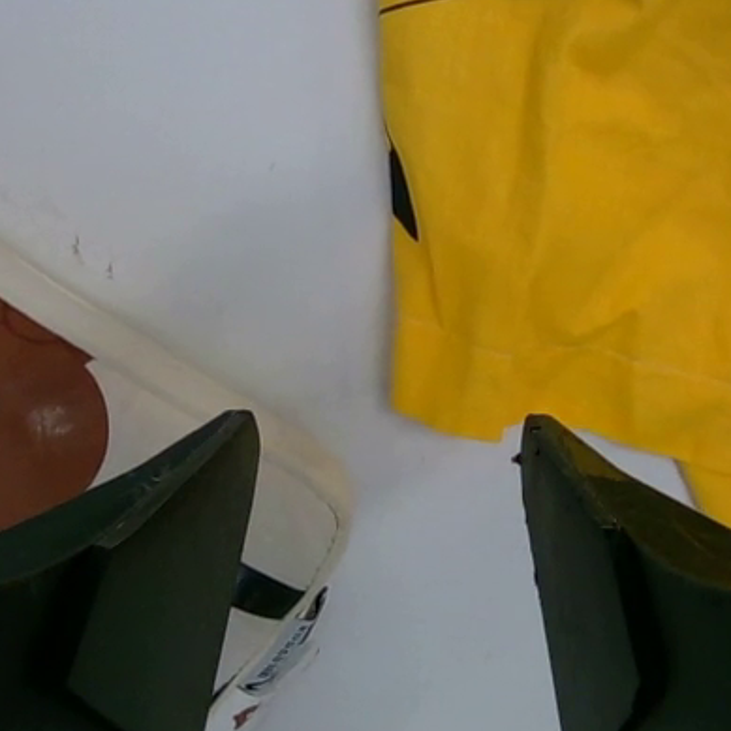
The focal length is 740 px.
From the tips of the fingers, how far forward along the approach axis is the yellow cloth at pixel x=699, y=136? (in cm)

Around 17.0 cm

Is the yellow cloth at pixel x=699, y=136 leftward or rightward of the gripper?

Right

